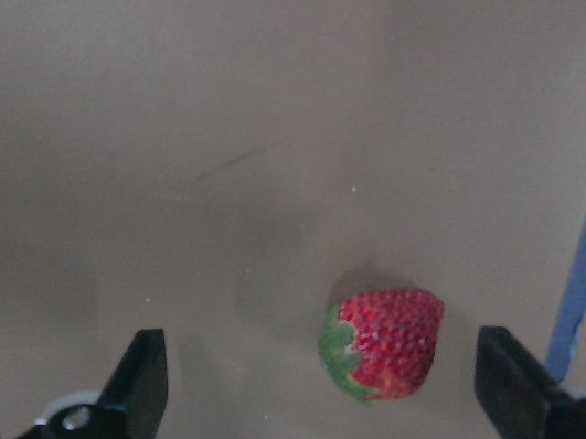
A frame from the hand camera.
Operator: What depth would a depth sensor at the camera report for the spot at pixel [39, 286]?
Options: 0.149 m | 0.100 m
Robot: 0.149 m
Operator: How far does the spot at pixel [51, 250] lie from the point of view of this shot?
Options: 0.040 m | 0.076 m | 0.145 m
Robot: 0.145 m
Operator: Estimate depth: the spot at pixel [132, 149].
Options: 0.135 m | 0.054 m | 0.085 m
Robot: 0.135 m
Operator: Distance to the spot at pixel [247, 392] exceeds distance to the spot at pixel [202, 191] by how much?
Options: 0.015 m | 0.032 m
Robot: 0.032 m
Operator: The spot at pixel [351, 55] to the spot at pixel [202, 191], how far?
Options: 0.026 m | 0.053 m
Robot: 0.053 m
